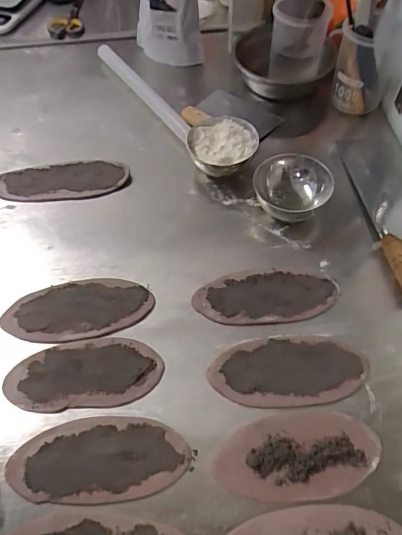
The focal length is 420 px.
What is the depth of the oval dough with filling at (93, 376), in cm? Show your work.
Endpoints: (3, 383), (164, 366)
Real span ≈ 19.5 cm
Span in pixels = √((164 - 3)² + (383 - 366)²) = 162 px
Distance = focal length · real span / span in pixels = 420 · 19.5 / 162 = 50.6 cm
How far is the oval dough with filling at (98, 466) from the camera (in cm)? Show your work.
Endpoints: (4, 469), (191, 452)
Real span ≈ 20.3 cm
Span in pixels = √((191 - 4)² + (469 - 452)²) = 188 px
Distance = focal length · real span / span in pixels = 420 · 20.3 / 188 = 45.4 cm
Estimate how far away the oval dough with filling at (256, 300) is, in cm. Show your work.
Endpoints: (191, 299), (339, 294)
Real span ≈ 19.5 cm
Span in pixels = √((339 - 191)² + (299 - 294)²) = 148 px
Distance = focal length · real span / span in pixels = 420 · 19.5 / 148 = 55.3 cm
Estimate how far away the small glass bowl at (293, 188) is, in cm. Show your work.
Endpoints: (252, 187), (334, 187)
Real span ≈ 11.8 cm
Span in pixels = 334 - 252 = 82 px
Distance = focal length · real span / span in pixels = 420 · 11.8 / 82 = 60.4 cm
